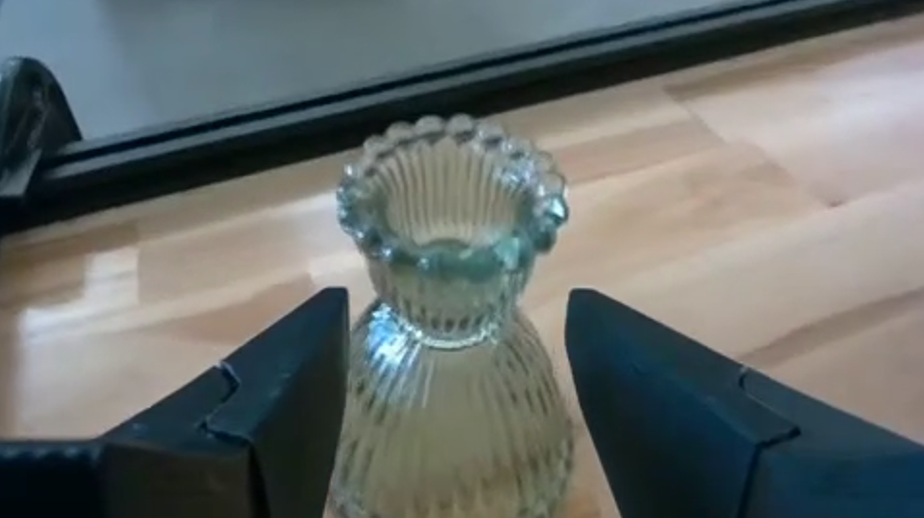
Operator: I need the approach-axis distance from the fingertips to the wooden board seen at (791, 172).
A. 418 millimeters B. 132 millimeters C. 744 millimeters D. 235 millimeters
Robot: B
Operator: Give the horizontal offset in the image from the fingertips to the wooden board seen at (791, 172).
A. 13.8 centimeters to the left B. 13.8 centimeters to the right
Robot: B
